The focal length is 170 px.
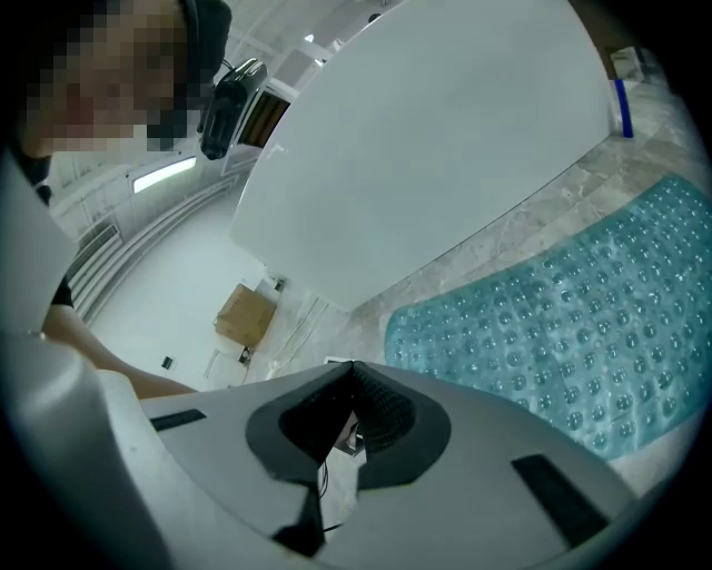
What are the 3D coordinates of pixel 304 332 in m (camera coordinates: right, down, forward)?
(-0.330, 0.322, 1.031)

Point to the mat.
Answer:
(556, 324)

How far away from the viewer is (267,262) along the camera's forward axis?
583 mm

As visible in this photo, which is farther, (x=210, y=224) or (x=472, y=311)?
(x=210, y=224)

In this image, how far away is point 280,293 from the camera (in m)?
2.890

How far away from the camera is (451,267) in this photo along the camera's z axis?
44.8 cm

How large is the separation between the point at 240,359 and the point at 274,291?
1291 mm

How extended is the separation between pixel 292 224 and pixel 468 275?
1.687 ft

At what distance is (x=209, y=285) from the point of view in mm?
2519

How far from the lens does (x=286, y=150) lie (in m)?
0.328

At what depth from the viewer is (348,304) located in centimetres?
71.2

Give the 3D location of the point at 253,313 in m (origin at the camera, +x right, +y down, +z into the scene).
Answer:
(-1.423, 0.433, 2.105)

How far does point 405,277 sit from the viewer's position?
0.577 metres

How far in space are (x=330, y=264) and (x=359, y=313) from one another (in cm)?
23.9

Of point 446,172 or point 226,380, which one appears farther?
point 226,380

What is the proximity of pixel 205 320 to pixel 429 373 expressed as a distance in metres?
3.361

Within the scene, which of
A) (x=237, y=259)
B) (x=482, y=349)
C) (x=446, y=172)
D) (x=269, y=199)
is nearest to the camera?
(x=482, y=349)

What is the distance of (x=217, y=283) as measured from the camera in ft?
8.658
